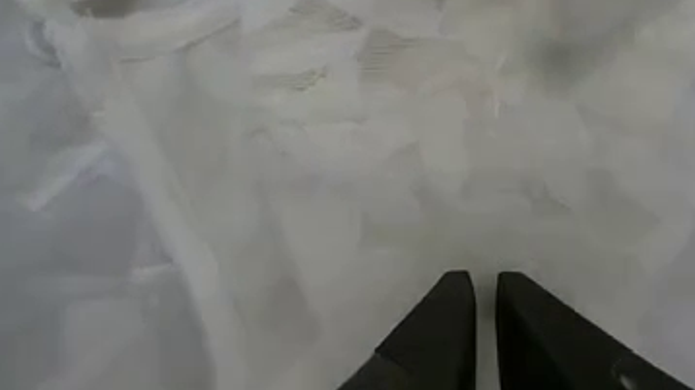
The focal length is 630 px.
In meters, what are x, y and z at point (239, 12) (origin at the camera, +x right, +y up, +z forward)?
(-0.021, 0.036, 0.129)

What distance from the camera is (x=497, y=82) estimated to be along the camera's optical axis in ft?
0.400

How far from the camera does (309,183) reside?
5.02 inches

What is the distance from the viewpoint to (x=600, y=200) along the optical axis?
122mm

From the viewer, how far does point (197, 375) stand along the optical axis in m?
0.137

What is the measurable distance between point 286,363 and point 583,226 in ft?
0.221

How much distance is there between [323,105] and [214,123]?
0.023 meters

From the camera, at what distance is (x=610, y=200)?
4.80 inches

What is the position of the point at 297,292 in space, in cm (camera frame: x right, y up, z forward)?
(-1.0, -2.0, 13.1)

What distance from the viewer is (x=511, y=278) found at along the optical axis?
9.9 centimetres

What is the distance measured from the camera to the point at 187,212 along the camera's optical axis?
0.444ft

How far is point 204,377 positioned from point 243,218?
0.035 meters

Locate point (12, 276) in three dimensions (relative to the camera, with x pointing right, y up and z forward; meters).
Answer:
(-0.068, -0.017, 0.138)

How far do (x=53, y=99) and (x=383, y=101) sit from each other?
2.65 inches

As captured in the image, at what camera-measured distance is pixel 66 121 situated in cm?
13.5

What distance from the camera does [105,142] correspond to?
0.444 feet

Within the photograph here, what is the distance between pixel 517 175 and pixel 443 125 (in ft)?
0.058

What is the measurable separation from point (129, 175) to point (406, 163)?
58mm
